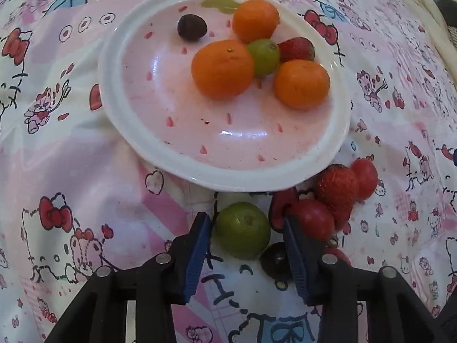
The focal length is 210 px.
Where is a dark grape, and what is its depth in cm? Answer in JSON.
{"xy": [276, 262], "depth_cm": 11.1}
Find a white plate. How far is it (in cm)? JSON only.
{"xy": [109, 84], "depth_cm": 9.9}
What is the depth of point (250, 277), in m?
0.111
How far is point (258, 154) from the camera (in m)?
0.140
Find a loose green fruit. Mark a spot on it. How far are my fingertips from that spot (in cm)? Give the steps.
Where the fingertips would meet: at (246, 221), depth ≈ 13.1 cm
Loose green fruit: at (243, 230), depth ≈ 10.8 cm
Ahead = object depth - fingertip depth = 10.8 - 13.1 = -2.3 cm
Right of the fingertips ≈ -0.2 cm
Down from the fingertips ≈ -0.1 cm
Total distance = sqrt(ahead^2 + right^2 + down^2) = sqrt((-2.3)^2 + (-0.2)^2 + (-0.1)^2) = 2.3 cm
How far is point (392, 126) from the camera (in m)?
0.195
